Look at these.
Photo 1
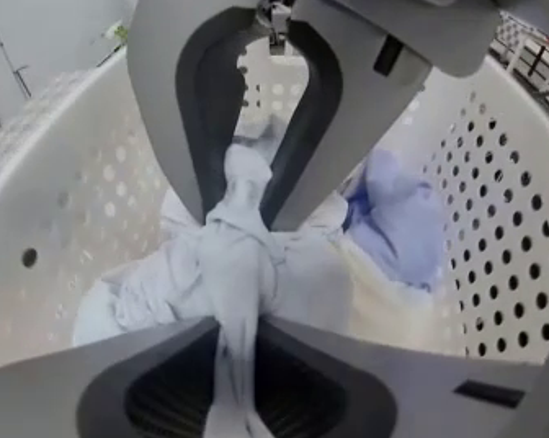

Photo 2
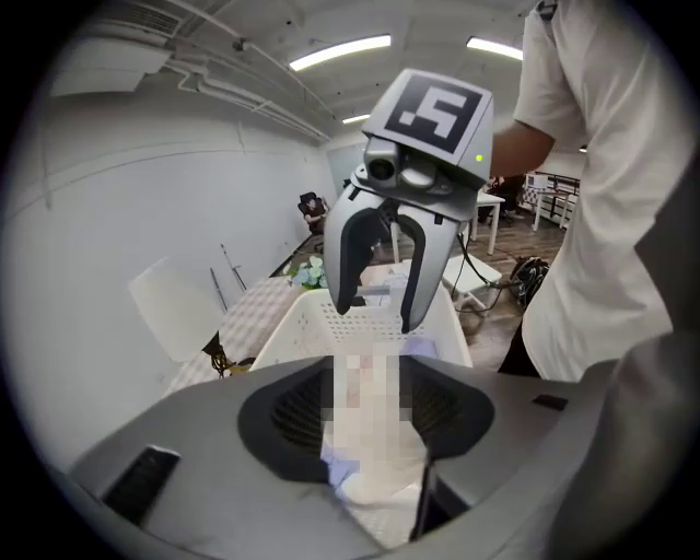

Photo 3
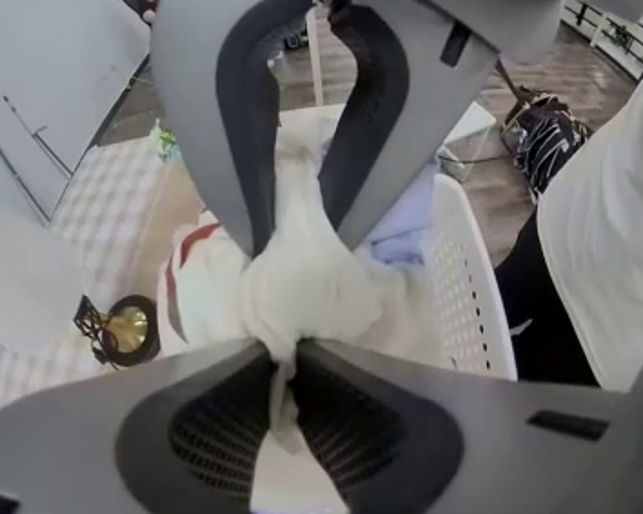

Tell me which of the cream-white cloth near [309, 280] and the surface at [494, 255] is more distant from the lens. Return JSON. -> {"result": "surface at [494, 255]"}
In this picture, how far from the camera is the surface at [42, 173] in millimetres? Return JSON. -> {"result_mm": 1242}
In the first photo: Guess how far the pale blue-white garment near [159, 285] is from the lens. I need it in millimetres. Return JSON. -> {"result_mm": 110}
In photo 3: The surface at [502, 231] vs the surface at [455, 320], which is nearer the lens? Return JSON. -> {"result": "surface at [455, 320]"}
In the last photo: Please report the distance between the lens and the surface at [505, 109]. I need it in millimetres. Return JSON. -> {"result_mm": 1646}
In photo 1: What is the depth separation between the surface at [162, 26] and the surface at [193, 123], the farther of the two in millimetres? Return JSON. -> {"result_mm": 24}
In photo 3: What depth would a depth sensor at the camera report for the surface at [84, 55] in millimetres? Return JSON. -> {"result_mm": 1397}
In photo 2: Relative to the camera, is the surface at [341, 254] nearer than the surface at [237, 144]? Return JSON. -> {"result": true}
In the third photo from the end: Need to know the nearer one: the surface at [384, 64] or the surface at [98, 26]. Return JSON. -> {"result": "surface at [384, 64]"}
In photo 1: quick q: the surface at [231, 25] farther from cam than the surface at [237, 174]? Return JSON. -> {"result": false}
